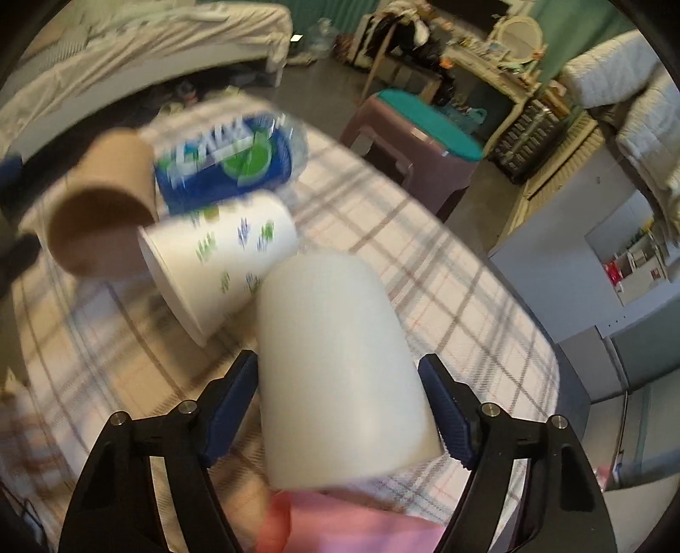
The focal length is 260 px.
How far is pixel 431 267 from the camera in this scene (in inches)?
8.93

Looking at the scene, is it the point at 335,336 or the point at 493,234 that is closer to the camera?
the point at 335,336

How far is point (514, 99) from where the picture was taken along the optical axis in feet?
4.004

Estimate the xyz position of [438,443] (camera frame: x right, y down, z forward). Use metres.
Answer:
(0.035, 0.056, 0.076)

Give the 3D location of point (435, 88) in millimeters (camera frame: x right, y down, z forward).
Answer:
(564, -1162, 1150)

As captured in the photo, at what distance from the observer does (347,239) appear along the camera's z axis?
21.5 centimetres

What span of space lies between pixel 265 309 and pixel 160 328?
90 millimetres

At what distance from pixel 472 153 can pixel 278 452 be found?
0.659 meters

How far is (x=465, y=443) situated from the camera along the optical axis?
6.1 centimetres

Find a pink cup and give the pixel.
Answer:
(353, 528)

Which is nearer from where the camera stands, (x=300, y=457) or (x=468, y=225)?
(x=300, y=457)

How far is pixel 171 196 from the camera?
128mm

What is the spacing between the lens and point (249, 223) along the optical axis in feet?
0.429

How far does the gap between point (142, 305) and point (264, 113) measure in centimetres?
16.9

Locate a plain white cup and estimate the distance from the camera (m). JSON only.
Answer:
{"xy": [340, 362], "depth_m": 0.089}

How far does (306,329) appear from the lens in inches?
3.92

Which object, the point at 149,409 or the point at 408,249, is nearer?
the point at 149,409

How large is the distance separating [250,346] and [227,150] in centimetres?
12.8

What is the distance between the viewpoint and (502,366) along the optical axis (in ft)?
0.657
